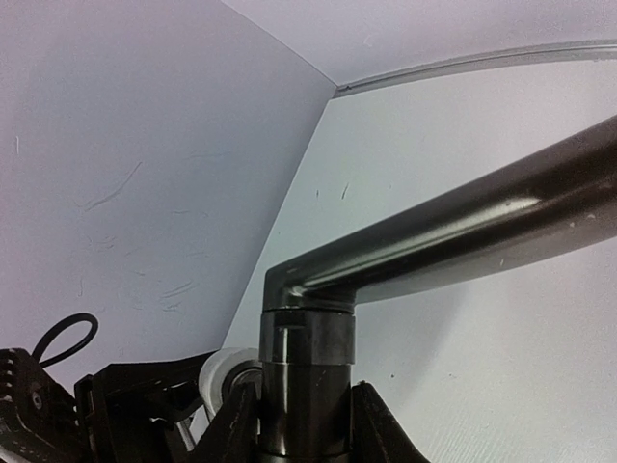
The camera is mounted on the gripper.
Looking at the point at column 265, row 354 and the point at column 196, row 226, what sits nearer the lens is the point at column 265, row 354.
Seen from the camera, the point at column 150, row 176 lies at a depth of 49 centimeters.
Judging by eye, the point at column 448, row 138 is 35 centimeters from the camera.
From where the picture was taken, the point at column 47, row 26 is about 34 centimeters away.
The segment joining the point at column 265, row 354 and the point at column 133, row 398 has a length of 12 centimeters.
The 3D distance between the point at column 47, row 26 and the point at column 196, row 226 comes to 43 centimeters.
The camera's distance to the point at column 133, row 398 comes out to 15 centimeters.
